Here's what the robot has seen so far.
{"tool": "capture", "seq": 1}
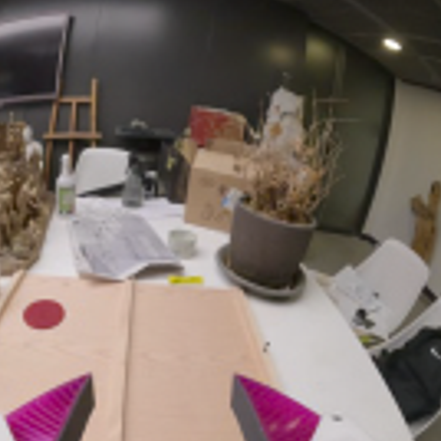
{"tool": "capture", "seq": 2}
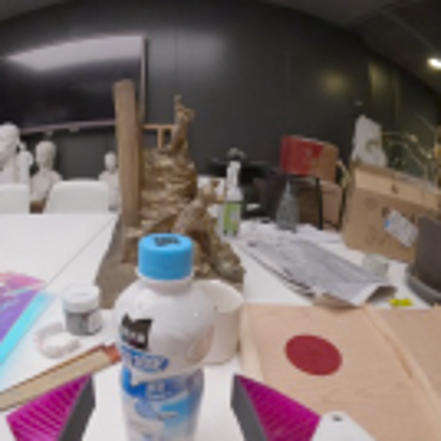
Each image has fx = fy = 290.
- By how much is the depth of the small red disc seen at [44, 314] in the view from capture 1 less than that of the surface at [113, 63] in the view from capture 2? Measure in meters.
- 1.65 m
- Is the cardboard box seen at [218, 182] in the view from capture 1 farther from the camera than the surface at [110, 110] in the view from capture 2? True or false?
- False
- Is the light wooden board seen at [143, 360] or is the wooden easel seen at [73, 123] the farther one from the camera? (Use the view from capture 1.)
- The wooden easel
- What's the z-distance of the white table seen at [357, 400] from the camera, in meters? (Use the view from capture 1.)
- ~0.45 m
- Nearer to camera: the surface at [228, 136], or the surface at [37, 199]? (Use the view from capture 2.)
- The surface at [37, 199]
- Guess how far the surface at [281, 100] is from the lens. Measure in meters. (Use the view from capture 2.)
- ~2.50 m
